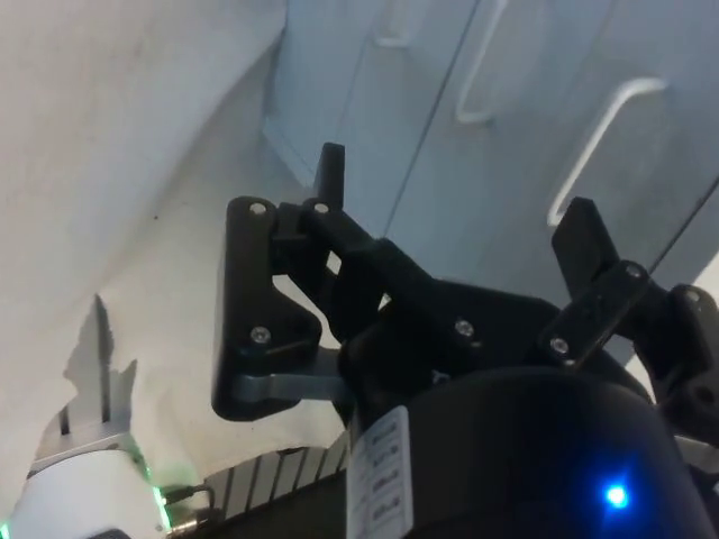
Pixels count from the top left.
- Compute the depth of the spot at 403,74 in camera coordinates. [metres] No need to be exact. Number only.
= 0.39
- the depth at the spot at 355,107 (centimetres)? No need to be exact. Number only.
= 44
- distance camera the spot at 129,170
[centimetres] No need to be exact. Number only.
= 50
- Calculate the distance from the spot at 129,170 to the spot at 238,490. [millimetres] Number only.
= 623
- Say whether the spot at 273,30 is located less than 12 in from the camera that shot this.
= Nope
